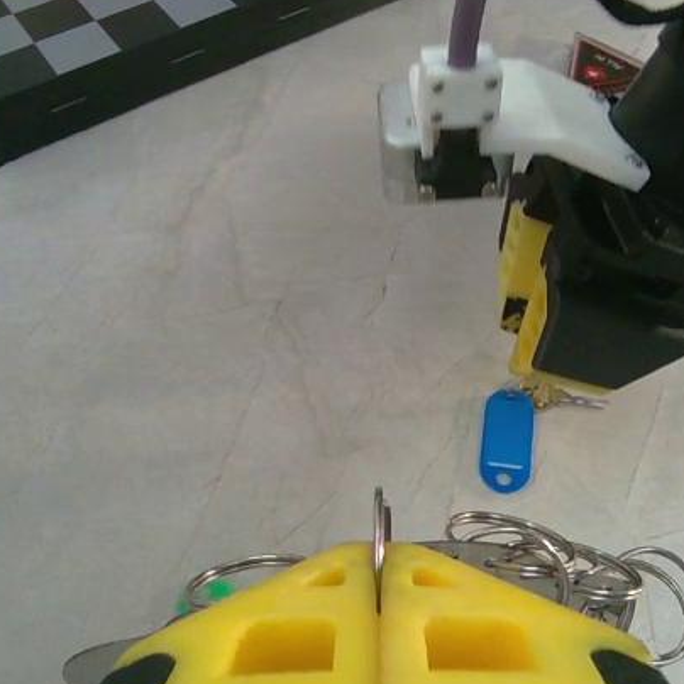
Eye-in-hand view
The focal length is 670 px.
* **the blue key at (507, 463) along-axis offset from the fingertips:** 163 mm
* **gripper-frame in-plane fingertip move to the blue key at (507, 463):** right by 56 mm and down by 104 mm
